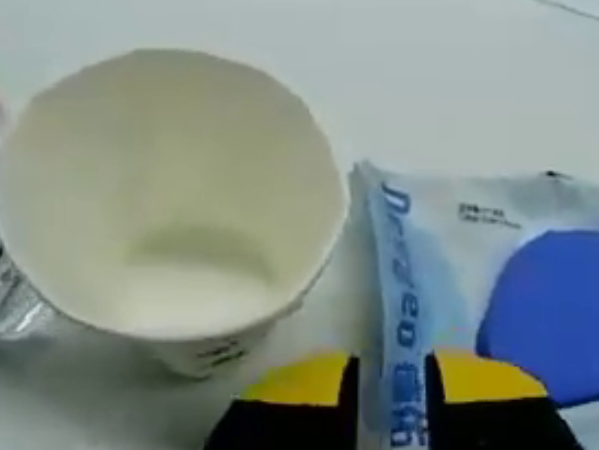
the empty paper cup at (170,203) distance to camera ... 12.1 centimetres
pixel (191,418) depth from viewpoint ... 13.7 centimetres
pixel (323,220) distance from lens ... 8.9 centimetres
